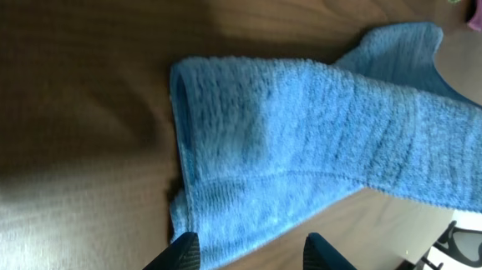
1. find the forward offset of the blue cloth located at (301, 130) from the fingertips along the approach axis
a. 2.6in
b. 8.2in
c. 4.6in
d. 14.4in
a
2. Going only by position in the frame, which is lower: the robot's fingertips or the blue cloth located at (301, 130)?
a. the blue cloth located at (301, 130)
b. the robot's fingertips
b
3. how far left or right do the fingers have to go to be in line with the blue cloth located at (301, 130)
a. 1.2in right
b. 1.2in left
a
